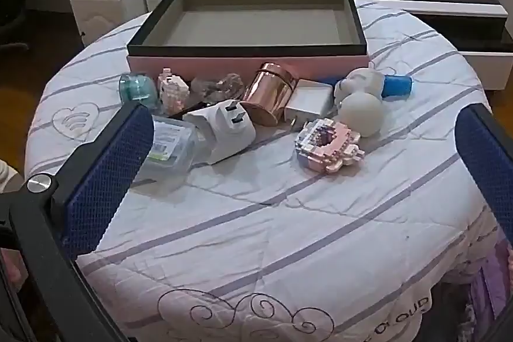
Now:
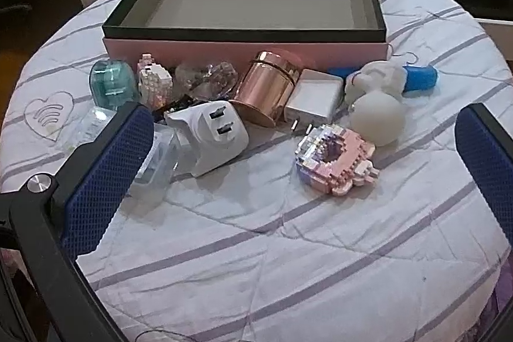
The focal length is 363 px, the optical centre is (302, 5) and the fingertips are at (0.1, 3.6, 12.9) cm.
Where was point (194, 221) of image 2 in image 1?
[210, 198]
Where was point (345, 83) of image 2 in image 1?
[334, 88]
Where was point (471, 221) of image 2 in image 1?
[446, 194]
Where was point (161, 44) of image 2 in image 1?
[178, 60]
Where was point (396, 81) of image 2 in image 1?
[376, 83]
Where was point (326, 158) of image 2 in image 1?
[320, 143]
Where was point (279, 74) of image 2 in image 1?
[280, 82]
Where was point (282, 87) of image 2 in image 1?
[283, 92]
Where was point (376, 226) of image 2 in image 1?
[363, 196]
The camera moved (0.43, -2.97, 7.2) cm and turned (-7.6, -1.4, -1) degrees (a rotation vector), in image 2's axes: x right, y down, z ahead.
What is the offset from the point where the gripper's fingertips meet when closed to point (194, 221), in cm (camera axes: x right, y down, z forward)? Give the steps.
In image 1: (210, 198)
Lens distortion: too large to triangulate
Depth ≈ 21.9 cm
Right of the camera ≈ -7.8 cm
Down from the camera ≈ 15.6 cm
Offset = (right, down, depth) - fingertips = (-7.8, 15.6, 21.9) - (0.1, 3.6, 12.9) = (-7.9, 12.0, 9.0) cm
Between the fingers? no
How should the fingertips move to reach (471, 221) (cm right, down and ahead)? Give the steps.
In image 1: (446, 194)
Lens distortion: too large to triangulate
Depth ≈ 20.8 cm
Right of the camera ≈ 12.3 cm
Down from the camera ≈ 15.7 cm
Offset = (right, down, depth) - fingertips = (12.3, 15.7, 20.8) - (0.1, 3.6, 12.9) = (12.2, 12.1, 7.9) cm
Between the fingers? no
